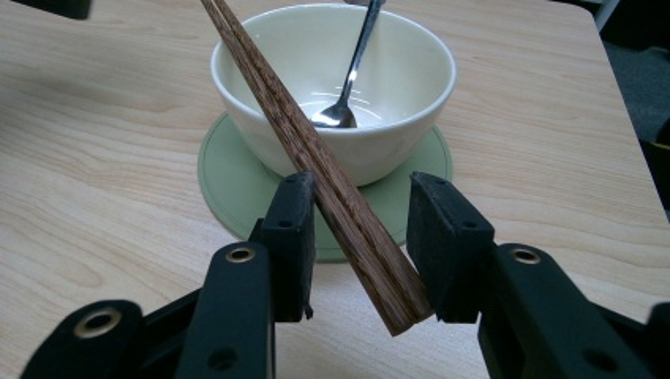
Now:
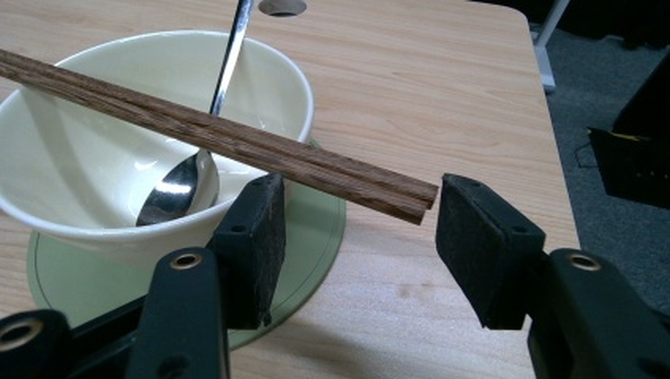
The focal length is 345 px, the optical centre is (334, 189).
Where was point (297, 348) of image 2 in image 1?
hidden
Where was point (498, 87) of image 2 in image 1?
[571, 72]
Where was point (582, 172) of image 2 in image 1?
hidden
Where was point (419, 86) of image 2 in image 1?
[498, 68]
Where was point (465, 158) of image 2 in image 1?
[547, 128]
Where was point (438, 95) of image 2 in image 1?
[516, 77]
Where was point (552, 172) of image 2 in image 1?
[629, 143]
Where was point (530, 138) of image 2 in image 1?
[605, 114]
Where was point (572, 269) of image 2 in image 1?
on the gripper
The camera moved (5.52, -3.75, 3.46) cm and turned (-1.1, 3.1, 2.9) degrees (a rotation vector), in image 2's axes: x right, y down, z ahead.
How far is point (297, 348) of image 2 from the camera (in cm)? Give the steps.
Match in image 1: hidden, so can't triangulate
Estimated depth ≈ 14.6 cm
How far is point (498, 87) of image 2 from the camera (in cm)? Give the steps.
Match in image 1: (571, 72)
Lens distortion: small
With the camera's turn undone = (571, 72) rotated by (1.1, -3.1, -2.9) degrees = (540, 58)
Parallax in x = 540 - 498 = 42 px
Pixels from centre = 540 - 334 = 206 px
Depth = (focal length · move right - pixels from centre · move ahead) / parallax = (345 · 5.52 - 206 · 3.46) / 42 = (1904.4 - 712.76) / 42 = 1191.64 / 42 = 28.4 cm
